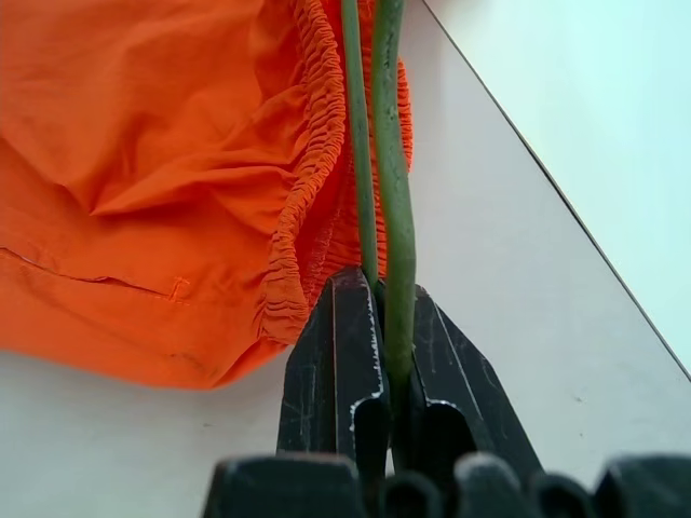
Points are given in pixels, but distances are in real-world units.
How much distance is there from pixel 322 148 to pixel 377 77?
0.056m

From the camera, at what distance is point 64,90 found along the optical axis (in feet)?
0.572

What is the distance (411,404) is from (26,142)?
183mm

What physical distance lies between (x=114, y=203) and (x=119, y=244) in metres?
0.016

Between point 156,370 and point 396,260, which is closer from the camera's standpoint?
point 396,260

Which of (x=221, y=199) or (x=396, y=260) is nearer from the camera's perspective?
(x=396, y=260)

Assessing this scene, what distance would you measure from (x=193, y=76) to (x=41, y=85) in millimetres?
63

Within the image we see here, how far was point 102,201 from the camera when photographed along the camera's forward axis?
16.0 cm

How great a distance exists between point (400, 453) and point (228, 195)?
11.2 centimetres

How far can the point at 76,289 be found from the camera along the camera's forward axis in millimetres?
145

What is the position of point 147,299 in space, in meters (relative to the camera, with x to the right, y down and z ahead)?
(-0.066, 0.014, 0.144)

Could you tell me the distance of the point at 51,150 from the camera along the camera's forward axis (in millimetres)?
163

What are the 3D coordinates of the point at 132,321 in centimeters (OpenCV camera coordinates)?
(-6.9, 2.1, 14.1)

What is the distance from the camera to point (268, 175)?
0.147 m

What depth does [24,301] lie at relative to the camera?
5.77 inches

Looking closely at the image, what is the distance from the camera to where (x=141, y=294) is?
0.145 meters

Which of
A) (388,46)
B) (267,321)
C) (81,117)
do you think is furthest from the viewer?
(81,117)

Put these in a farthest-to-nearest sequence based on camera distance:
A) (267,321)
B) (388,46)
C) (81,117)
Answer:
(81,117)
(267,321)
(388,46)

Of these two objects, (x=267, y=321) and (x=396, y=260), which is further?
(x=267, y=321)

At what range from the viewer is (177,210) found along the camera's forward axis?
156mm

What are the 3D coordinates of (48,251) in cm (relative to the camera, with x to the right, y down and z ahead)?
(-10.5, -0.2, 15.2)

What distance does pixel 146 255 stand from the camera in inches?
5.94
